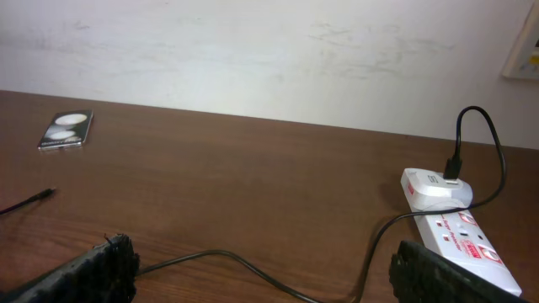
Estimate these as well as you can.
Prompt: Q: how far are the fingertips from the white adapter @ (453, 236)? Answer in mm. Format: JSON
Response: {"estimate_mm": 297}

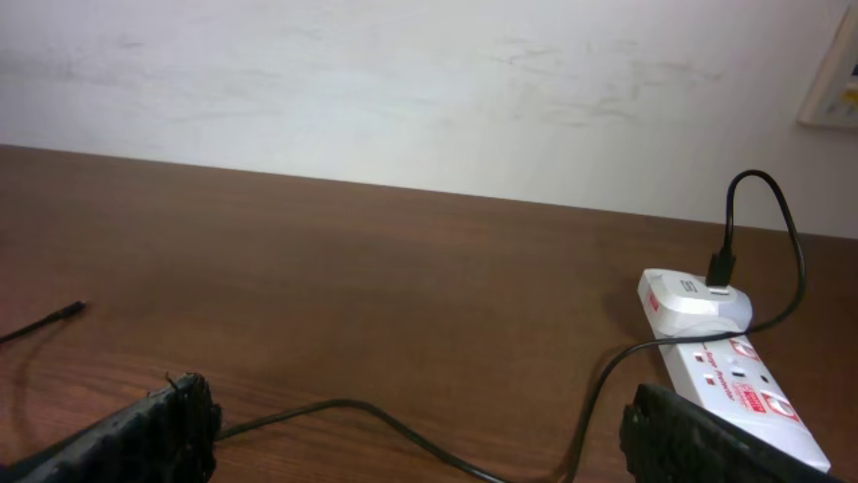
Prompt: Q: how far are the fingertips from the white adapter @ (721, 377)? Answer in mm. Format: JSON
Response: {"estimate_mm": 298}

